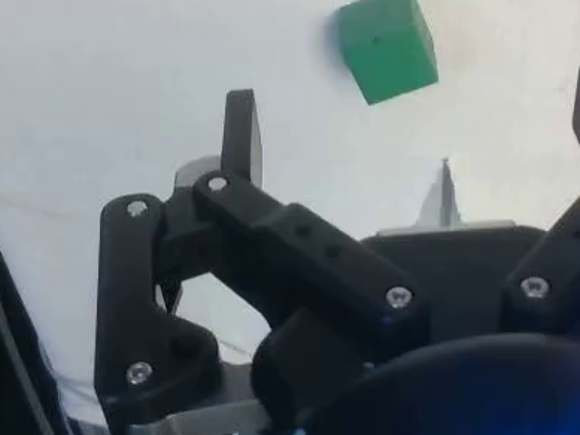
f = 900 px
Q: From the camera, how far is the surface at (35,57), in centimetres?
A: 64.3 cm
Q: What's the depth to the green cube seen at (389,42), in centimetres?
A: 56.5 cm
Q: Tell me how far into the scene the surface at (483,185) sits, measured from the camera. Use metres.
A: 0.717 m
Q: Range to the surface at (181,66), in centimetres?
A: 64.4 cm
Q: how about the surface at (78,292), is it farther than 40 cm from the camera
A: yes
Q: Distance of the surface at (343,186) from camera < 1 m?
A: yes
